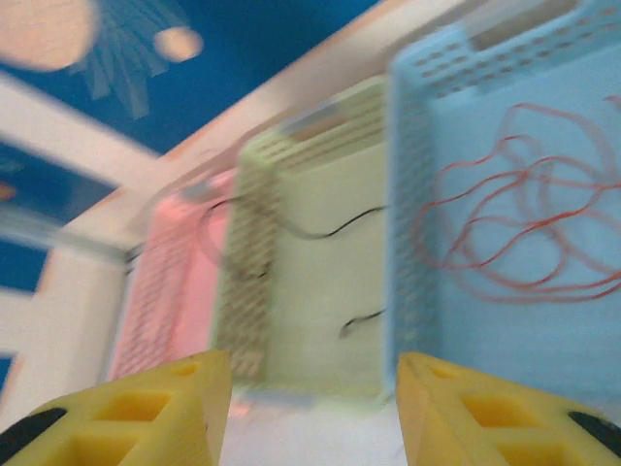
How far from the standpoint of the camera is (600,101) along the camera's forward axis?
0.294m

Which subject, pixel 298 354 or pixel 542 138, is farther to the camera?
pixel 298 354

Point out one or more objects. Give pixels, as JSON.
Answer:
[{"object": "red wires", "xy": [514, 214]}]

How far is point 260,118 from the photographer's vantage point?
46.2 cm

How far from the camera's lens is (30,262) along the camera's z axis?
73.6cm

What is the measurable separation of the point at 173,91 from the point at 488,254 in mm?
366

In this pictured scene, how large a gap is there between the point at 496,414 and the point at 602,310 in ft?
0.785

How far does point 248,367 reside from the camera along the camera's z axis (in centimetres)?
41.0

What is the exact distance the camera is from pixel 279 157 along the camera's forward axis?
0.483 m

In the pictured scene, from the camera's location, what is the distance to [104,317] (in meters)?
0.814

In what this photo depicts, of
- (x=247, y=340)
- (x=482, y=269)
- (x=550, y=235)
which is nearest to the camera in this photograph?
(x=550, y=235)

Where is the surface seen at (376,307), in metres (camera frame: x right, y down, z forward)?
(0.066, 0.071, 0.367)

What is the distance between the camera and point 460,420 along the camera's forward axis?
62 millimetres

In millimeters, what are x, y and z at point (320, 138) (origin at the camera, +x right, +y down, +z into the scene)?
(14, -109, 441)

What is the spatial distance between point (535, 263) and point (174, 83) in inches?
15.40

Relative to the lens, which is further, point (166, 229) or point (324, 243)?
point (166, 229)

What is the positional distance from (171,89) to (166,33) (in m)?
0.074

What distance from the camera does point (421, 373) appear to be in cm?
7.8
